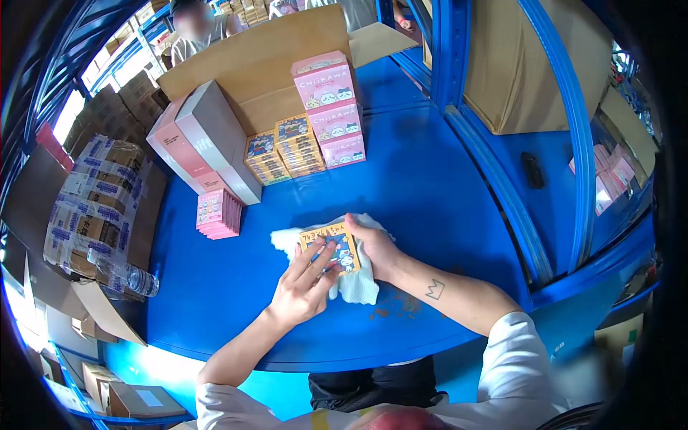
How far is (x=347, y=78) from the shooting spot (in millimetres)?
322

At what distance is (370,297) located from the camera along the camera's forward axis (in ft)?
1.103

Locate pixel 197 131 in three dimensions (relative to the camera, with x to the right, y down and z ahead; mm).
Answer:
(-225, -118, 302)

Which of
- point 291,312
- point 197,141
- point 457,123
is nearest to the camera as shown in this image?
point 291,312

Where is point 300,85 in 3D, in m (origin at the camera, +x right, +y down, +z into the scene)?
(-0.053, -0.190, 0.321)

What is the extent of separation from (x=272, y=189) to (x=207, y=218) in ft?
0.560

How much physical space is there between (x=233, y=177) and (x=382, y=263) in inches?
12.80

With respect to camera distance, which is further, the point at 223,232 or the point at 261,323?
the point at 223,232

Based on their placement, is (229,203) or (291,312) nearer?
(291,312)

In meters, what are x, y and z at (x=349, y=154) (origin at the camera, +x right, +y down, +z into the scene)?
(0.037, -0.106, 0.477)

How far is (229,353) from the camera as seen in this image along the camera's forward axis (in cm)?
27.2

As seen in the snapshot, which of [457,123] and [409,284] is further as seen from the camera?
[457,123]

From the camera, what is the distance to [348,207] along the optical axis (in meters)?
0.440

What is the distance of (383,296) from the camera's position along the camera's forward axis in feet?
1.109

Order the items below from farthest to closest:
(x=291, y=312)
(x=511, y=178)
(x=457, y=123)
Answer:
(x=457, y=123)
(x=511, y=178)
(x=291, y=312)

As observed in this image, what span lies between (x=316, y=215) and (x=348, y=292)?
0.557ft

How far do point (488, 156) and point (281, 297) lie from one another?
21.47 inches

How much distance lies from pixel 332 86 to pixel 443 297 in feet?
1.234

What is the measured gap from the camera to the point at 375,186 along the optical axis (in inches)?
17.77

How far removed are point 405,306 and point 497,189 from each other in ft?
1.067

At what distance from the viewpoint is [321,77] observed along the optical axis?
1.029ft

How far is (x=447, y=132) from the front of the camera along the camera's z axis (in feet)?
1.690

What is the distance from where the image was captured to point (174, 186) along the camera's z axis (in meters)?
0.612
